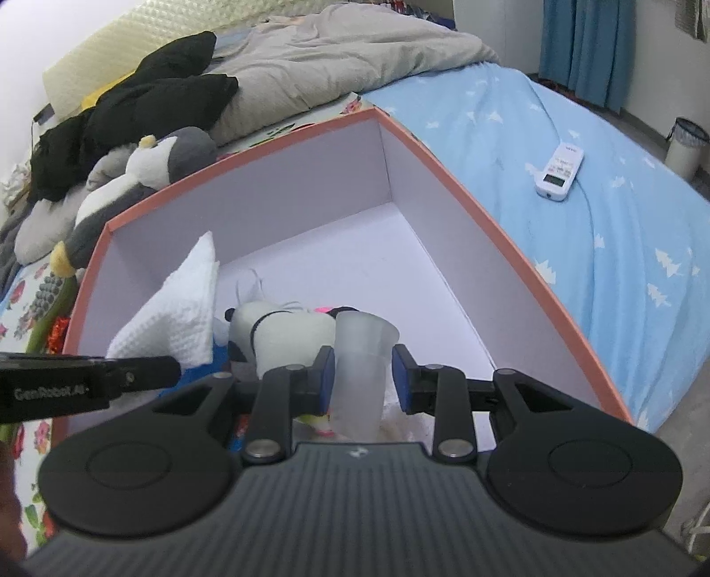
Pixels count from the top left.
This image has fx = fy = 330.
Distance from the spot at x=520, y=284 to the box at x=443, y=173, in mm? 87 mm
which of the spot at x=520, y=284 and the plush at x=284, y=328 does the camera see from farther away The plush at x=284, y=328
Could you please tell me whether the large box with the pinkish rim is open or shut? Open at the top
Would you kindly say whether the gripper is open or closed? The gripper is partly open, with its jaws on either side of a whitish, cup-like object.
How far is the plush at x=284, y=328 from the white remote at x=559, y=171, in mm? 363 mm
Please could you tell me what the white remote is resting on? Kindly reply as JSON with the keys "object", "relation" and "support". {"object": "white remote", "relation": "on", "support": "light blue sheet with white tree shapes"}
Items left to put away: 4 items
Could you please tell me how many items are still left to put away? There are 4 items left to put away.
